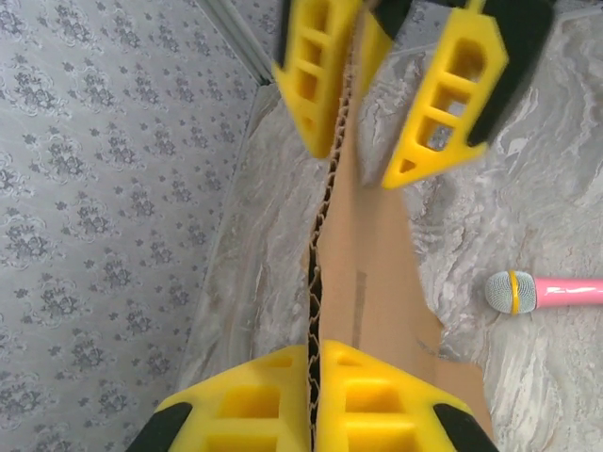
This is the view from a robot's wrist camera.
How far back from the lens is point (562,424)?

~39 centimeters.

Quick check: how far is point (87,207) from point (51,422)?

~28 centimeters.

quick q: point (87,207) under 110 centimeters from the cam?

Yes.

